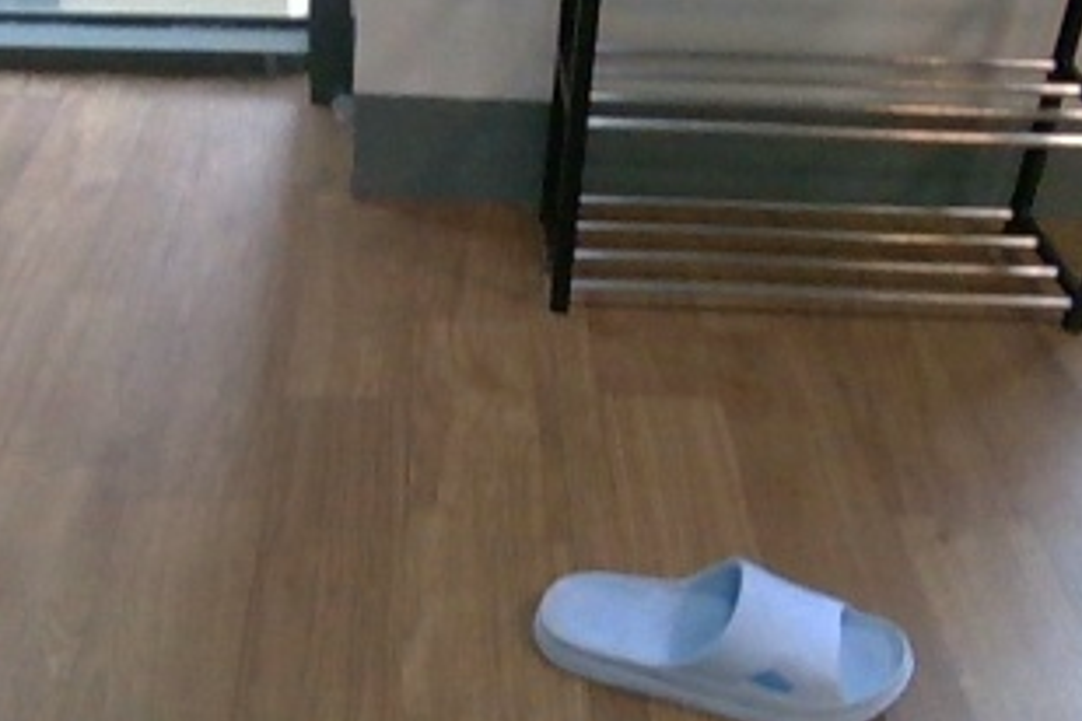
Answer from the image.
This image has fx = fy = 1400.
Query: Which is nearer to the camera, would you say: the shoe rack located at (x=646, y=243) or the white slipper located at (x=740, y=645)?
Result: That would be the white slipper.
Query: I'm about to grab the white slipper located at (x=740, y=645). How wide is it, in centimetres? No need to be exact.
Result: I'd say 9cm.
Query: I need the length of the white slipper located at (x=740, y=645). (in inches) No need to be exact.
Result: Probably 9in.
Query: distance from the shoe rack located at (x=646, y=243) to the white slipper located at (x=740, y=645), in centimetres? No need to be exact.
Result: Around 59cm.
